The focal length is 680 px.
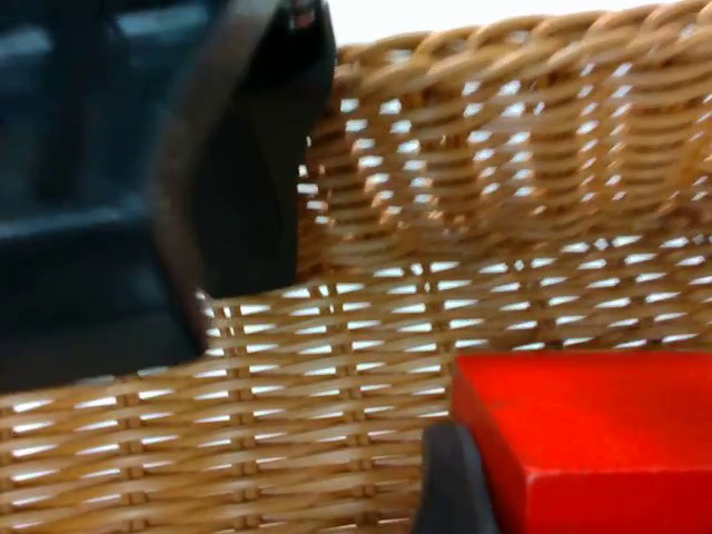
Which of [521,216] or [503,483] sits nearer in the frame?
[503,483]

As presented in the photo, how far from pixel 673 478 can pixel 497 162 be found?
0.089 metres

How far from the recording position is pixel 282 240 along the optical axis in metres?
0.139

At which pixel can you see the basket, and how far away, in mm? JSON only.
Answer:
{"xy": [502, 211], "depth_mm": 168}

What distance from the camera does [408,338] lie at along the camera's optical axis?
18.0 cm

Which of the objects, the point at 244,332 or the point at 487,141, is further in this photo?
the point at 244,332

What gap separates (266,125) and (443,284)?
84 millimetres

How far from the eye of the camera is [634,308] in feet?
0.595

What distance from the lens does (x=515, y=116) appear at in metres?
0.145

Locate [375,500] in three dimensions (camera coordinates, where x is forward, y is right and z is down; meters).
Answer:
(0.175, 0.005, 0.055)

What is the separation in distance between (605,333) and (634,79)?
0.068 m

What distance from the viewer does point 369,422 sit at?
17.8cm

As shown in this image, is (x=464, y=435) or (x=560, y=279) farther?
(x=560, y=279)

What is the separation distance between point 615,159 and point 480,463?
92 mm

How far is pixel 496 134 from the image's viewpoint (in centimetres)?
14.8

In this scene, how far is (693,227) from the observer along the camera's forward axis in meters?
0.181

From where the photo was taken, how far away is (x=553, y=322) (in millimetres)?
180

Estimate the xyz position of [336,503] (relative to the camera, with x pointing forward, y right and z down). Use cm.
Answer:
(17.5, -0.5, 5.6)
